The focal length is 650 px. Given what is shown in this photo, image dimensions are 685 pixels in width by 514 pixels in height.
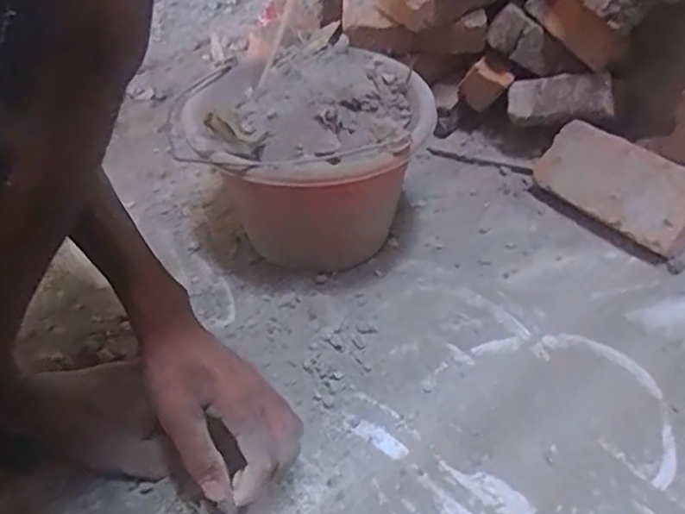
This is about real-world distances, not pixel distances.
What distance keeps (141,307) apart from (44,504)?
0.193 metres

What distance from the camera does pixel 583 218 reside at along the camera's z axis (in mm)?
715

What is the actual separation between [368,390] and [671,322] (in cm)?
30.0

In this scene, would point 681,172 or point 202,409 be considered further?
point 681,172

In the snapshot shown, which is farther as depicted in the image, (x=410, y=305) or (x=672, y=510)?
(x=410, y=305)

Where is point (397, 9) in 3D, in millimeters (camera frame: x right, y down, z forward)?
(63, -286, 747)

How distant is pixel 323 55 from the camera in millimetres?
674

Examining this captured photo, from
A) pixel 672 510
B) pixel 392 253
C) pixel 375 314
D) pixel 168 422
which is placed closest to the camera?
pixel 168 422

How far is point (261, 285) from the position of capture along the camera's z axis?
2.208ft

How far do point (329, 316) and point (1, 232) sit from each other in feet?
1.078

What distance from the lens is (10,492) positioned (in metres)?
0.509

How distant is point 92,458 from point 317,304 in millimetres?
236

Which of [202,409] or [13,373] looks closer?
[202,409]

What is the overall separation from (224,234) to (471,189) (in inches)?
11.64

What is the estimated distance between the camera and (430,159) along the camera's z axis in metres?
0.823

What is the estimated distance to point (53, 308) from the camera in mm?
659

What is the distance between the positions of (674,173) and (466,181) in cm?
22.6

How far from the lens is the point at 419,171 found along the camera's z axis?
31.85 inches

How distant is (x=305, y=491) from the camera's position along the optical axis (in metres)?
0.515

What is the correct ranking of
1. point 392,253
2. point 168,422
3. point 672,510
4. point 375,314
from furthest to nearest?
point 392,253 → point 375,314 → point 672,510 → point 168,422

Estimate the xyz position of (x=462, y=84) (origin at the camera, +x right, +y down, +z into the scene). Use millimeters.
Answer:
(146, -209, 787)

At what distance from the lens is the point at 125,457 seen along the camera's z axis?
0.519m

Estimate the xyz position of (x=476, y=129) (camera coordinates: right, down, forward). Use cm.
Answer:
(17.3, -16.4, 83.4)
